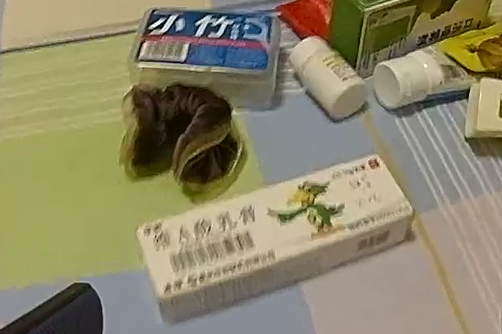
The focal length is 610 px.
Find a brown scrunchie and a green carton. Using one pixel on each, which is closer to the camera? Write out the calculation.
Brown scrunchie: at (183, 130), depth ~ 31.5 cm
Green carton: at (393, 11), depth ~ 34.7 cm
Compare the depths: 31.5 < 34.7
Answer: brown scrunchie
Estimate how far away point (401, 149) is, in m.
0.34
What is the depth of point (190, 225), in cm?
27.0
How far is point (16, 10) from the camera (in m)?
0.39
